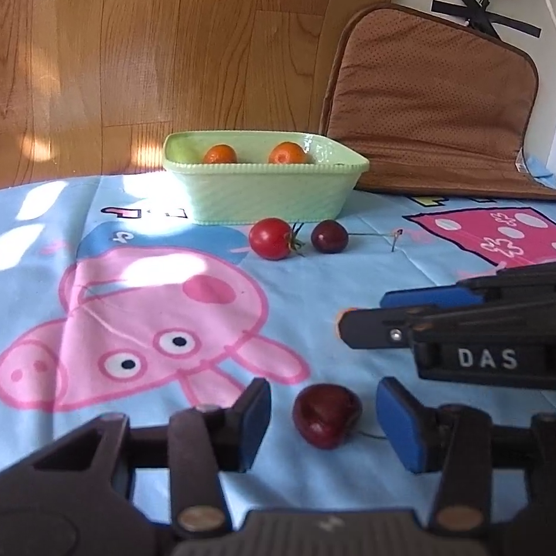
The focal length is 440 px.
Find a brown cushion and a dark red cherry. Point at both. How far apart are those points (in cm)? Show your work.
Brown cushion: at (432, 119), depth ≈ 59.7 cm
Dark red cherry: at (326, 415), depth ≈ 16.4 cm
Offset across the image ≈ 33.1 cm
Depth offset = 59.7 − 16.4 = 43.3 cm
Straight-line distance = √(offset across the image² + depth offset²) = √(33.1² + 43.3²) = 54.5 cm
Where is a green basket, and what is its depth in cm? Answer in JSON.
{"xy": [262, 204], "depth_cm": 34.2}
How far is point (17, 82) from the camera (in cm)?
37.2
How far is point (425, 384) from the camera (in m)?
0.212
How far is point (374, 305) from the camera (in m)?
0.267
